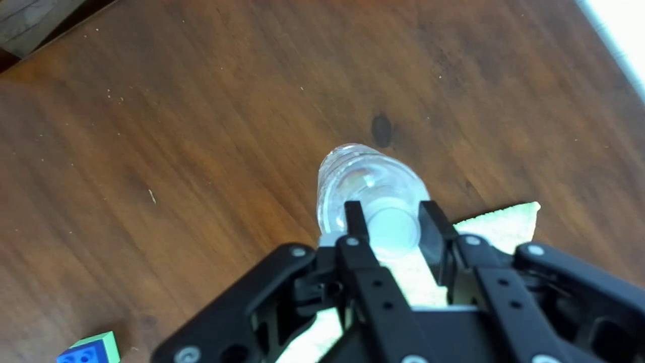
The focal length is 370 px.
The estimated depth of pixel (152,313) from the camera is 38.4 cm.
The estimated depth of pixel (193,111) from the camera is 39.5 cm.
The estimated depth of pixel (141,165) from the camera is 38.6 cm.
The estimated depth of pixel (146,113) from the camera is 38.8 cm.
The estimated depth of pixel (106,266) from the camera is 37.9 cm.
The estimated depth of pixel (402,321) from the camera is 8.1 cm.
